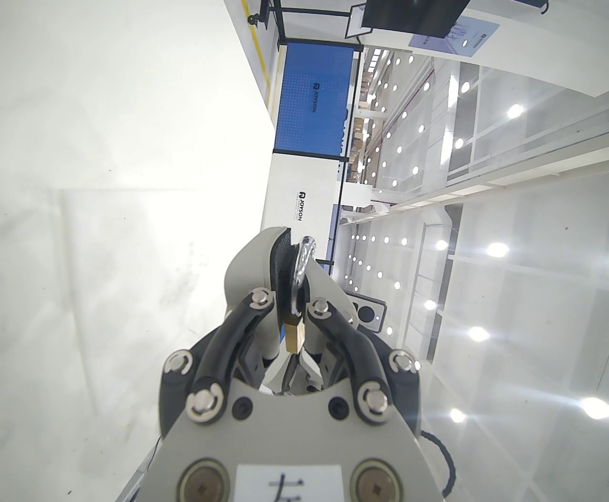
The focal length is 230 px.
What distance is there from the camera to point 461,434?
5.371 metres

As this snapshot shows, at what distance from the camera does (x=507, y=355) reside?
4.721 meters

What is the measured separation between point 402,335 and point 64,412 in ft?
28.181

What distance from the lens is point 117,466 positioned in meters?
0.220

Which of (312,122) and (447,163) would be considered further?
(447,163)

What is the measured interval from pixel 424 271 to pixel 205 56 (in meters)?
8.086

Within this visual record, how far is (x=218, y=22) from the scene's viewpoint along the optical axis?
259 millimetres

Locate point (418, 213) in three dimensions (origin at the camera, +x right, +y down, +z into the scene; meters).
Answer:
(4.054, -1.236, 7.454)

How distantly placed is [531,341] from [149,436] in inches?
261.45

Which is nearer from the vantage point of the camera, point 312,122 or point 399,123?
point 312,122

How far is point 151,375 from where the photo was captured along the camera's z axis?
0.864 feet

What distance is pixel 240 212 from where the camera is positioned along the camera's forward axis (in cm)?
49.2

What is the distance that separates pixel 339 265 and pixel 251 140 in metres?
8.482

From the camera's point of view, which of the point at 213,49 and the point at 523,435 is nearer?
the point at 213,49

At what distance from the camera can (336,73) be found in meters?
2.935

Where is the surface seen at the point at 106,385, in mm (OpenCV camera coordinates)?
(-172, 122, 194)

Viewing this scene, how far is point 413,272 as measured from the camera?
286.25 inches

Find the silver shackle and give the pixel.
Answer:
(303,259)
